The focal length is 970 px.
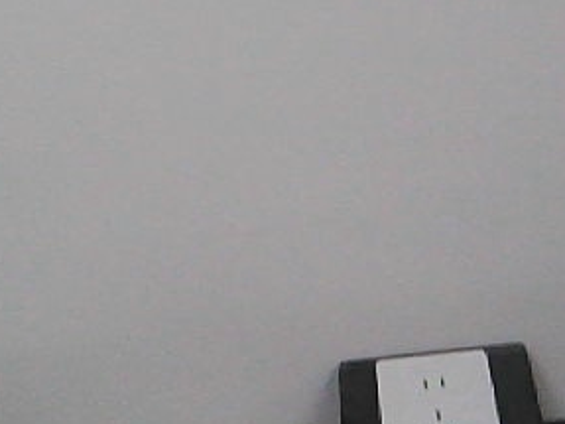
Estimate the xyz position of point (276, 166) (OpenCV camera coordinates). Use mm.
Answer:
(-4, -35, 756)

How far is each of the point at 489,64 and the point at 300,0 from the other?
148 millimetres

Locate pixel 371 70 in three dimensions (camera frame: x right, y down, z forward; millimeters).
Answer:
(67, -106, 724)

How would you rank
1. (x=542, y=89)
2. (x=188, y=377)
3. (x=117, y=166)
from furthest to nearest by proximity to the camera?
(x=188, y=377) → (x=117, y=166) → (x=542, y=89)

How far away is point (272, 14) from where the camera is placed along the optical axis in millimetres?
717

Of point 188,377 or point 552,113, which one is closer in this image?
point 552,113

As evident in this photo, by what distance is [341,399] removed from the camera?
0.779 metres

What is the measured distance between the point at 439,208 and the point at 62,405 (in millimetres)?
357

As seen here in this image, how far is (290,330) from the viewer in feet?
2.625

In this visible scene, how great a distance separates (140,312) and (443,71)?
0.312m

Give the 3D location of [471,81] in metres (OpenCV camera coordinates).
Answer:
(0.141, -0.096, 0.719)

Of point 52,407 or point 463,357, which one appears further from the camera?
point 52,407

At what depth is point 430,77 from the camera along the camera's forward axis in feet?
2.366

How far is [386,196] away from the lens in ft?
2.477

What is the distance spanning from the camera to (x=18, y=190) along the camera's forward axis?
0.783 metres

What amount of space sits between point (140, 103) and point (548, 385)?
1.277 ft

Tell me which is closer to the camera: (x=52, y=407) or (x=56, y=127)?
(x=56, y=127)

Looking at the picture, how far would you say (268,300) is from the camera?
31.24 inches

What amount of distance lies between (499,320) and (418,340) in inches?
2.56

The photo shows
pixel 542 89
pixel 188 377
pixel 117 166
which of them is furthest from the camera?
pixel 188 377

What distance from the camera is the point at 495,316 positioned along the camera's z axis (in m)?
0.778

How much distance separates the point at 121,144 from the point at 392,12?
9.27 inches

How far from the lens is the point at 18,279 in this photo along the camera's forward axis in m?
0.808
